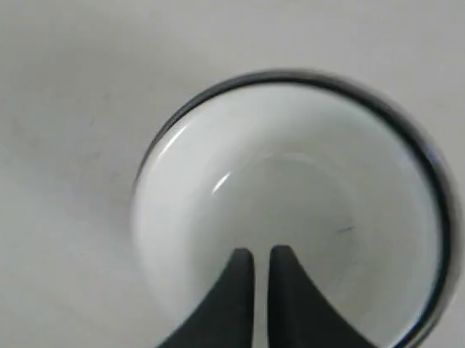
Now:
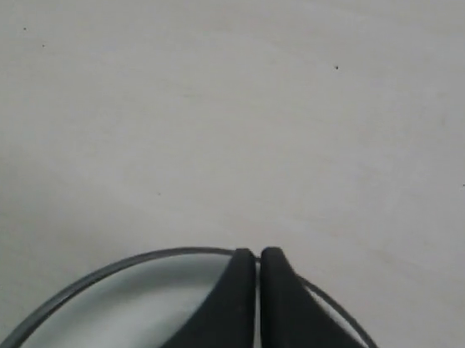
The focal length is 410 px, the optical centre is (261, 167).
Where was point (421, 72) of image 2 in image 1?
out of view
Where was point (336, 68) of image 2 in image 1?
out of view
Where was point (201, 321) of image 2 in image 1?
on the gripper
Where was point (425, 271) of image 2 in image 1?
out of view
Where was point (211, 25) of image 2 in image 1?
out of view
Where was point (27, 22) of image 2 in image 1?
out of view
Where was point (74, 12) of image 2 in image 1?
out of view
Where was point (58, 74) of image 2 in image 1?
out of view
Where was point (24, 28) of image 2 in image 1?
out of view
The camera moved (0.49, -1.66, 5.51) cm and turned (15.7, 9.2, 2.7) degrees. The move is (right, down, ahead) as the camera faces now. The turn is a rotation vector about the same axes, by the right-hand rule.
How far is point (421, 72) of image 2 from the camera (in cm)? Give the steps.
Match in image 1: out of view, so can't triangulate
Depth by eye ≈ 27.3 cm
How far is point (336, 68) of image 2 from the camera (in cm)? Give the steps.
Match in image 1: out of view, so can't triangulate
Depth by eye ≈ 28.1 cm
